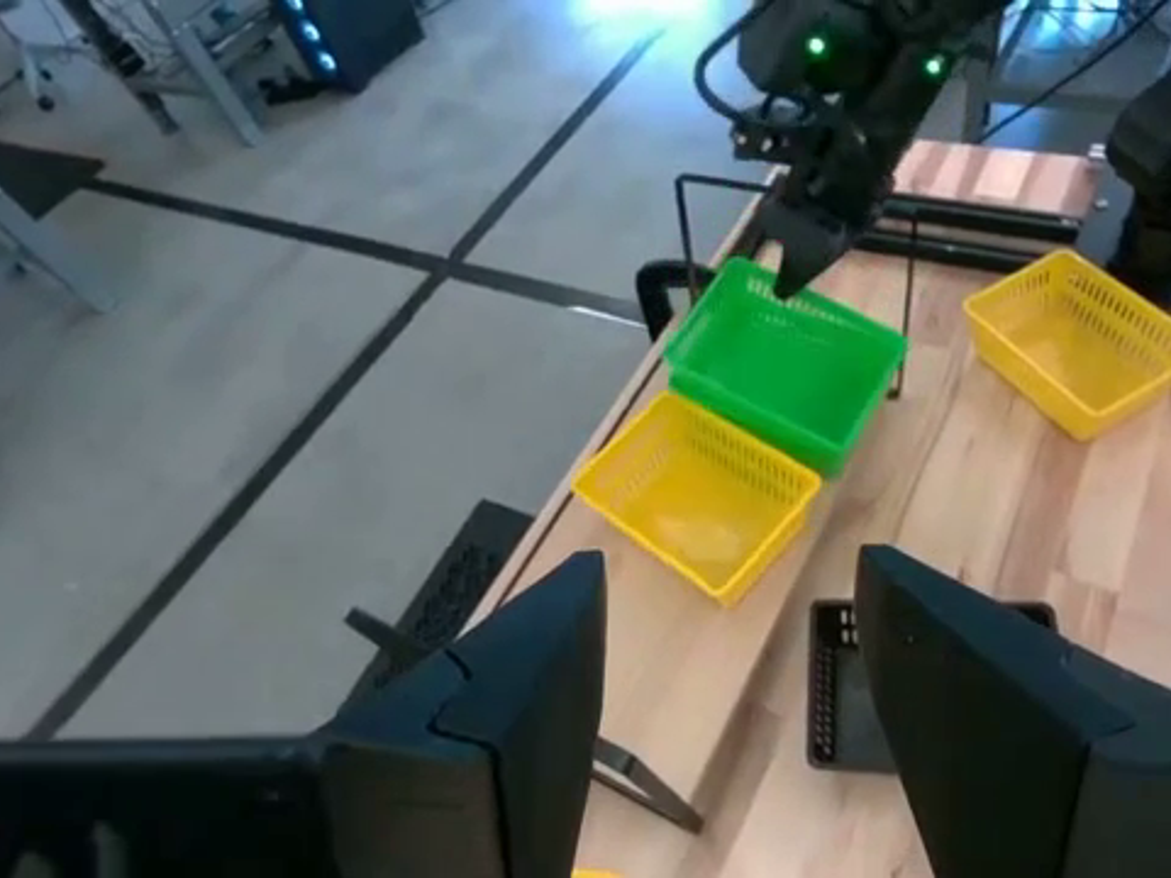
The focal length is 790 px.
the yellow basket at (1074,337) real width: 16 centimetres.
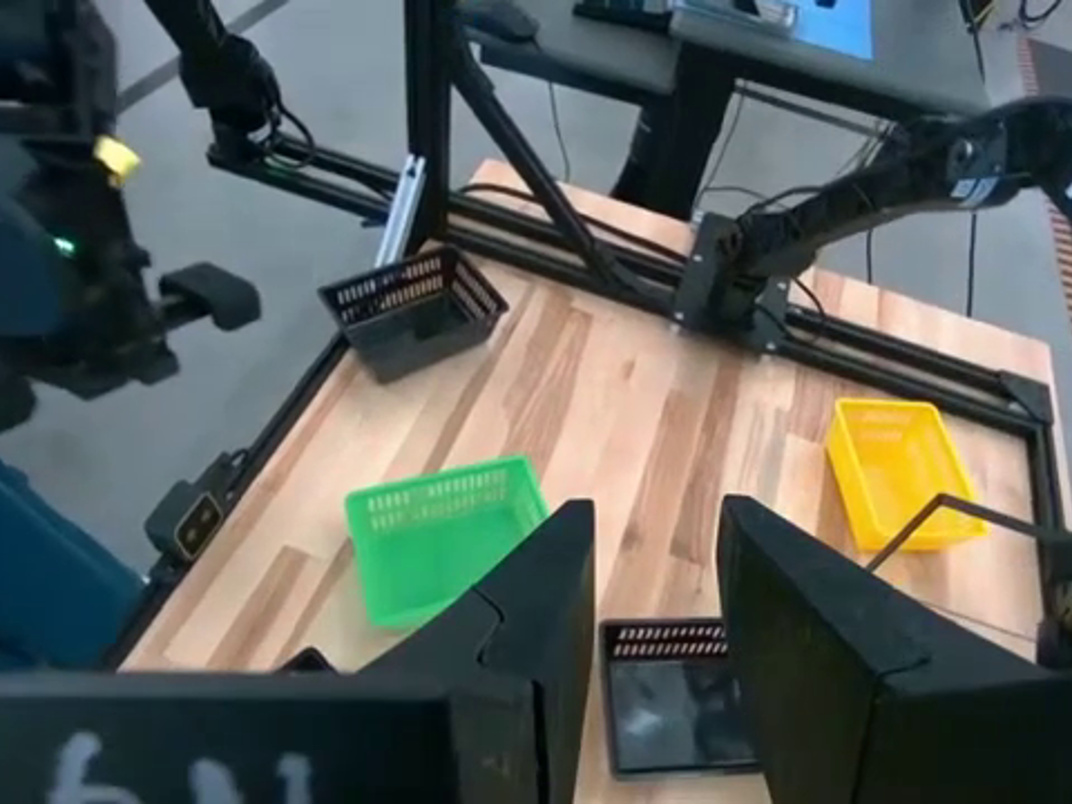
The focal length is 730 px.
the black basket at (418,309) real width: 16 centimetres.
